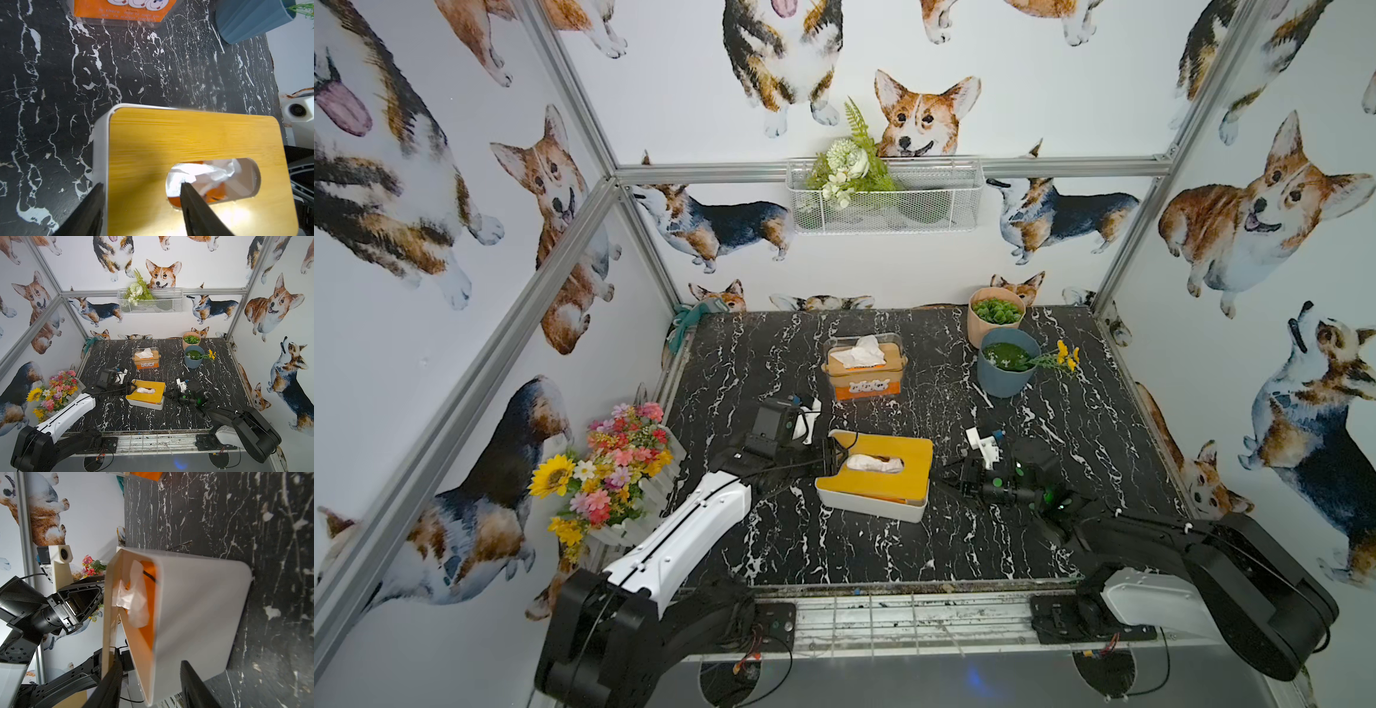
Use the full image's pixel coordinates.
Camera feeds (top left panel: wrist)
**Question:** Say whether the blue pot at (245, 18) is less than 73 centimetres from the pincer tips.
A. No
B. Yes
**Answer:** B

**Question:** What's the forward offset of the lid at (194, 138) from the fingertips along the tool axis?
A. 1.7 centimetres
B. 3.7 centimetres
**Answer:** B

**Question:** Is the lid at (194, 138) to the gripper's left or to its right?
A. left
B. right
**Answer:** B

